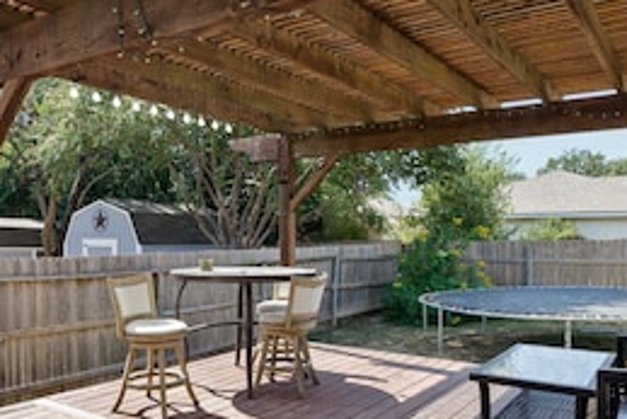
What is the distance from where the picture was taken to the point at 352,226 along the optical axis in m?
13.9

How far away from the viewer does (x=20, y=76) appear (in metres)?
4.26

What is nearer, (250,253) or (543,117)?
(543,117)

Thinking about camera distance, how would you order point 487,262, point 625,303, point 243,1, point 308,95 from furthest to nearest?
point 487,262
point 625,303
point 308,95
point 243,1

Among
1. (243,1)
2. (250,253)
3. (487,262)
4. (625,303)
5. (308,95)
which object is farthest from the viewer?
(487,262)

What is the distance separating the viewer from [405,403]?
17.0 ft

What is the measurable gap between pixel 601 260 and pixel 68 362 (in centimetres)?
1024

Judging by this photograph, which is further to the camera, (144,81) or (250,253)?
(250,253)

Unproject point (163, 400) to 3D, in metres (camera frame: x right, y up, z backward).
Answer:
(-1.15, -1.47, -4.61)

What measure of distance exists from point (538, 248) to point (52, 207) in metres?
12.1

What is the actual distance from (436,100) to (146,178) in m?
11.8

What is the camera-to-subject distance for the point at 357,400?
17.2ft

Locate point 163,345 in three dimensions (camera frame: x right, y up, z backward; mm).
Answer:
(-1172, -1062, -4712)

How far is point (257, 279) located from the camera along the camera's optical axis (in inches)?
216

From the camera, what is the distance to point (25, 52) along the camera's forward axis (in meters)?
4.23

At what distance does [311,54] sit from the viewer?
16.7 feet

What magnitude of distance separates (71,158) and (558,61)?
12101 mm

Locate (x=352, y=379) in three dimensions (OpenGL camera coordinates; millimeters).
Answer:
(370, -1689, -6062)

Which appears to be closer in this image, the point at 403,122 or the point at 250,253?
the point at 403,122

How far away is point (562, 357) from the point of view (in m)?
4.39

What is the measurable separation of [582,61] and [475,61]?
878 millimetres

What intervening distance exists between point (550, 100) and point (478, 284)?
5.83 m

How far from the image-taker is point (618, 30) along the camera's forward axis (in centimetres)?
469
